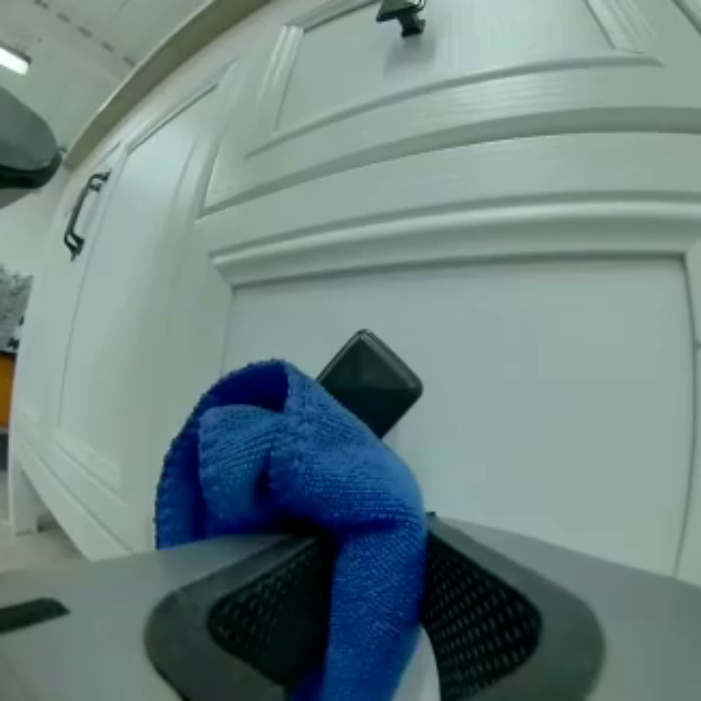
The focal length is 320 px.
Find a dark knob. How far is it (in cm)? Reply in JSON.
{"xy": [370, 379], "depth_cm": 9.9}
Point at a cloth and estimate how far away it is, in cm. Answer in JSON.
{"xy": [306, 502], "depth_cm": 8.0}
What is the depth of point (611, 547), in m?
0.078
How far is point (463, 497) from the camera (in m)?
0.101
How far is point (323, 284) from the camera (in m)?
0.137
